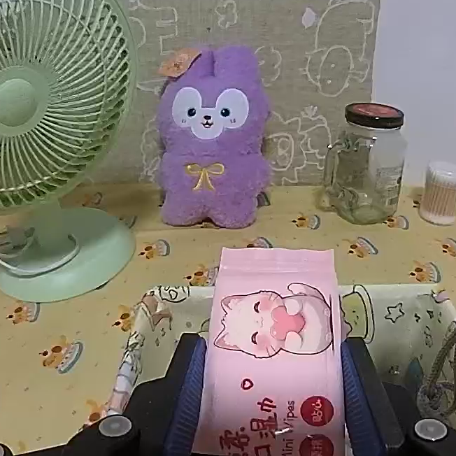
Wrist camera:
### With pixel x growing to the right, is the x of the green table fan minus the x of the pink wet wipes pack negative or positive?
Negative

### Which direction should the green table fan be pushed, toward the camera or away from the camera, so it ends up the same distance from the lens as the purple plush bunny?
Away from the camera

### Comparing closeness to the camera, which of these claims is a mistake: the purple plush bunny is nearer or the pink wet wipes pack is nearer?
The purple plush bunny is nearer

### Moving straight from the camera at a steady speed, which of the pink wet wipes pack or the green table fan would be reached sooner?
The pink wet wipes pack

### Which of the green table fan or the pink wet wipes pack would come nearer the other if slid leftward in the camera's view?
The pink wet wipes pack

